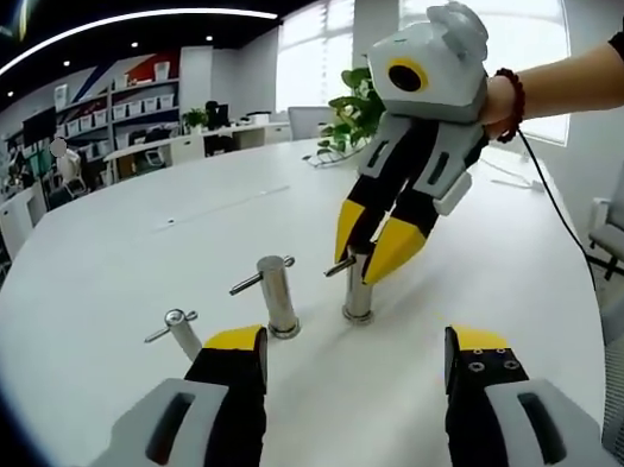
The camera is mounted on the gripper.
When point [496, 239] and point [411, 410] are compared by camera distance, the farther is point [496, 239].
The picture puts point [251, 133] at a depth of 343 cm.
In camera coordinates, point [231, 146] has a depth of 388 cm.
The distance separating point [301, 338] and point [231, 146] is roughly 421 cm.
